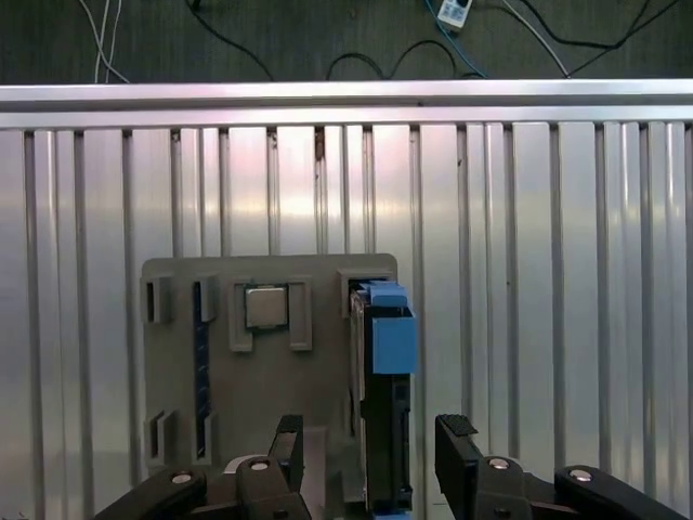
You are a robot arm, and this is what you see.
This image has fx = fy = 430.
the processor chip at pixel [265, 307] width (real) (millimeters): 31
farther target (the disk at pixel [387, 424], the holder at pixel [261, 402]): holder
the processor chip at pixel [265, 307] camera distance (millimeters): 340
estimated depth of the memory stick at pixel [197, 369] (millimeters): 329
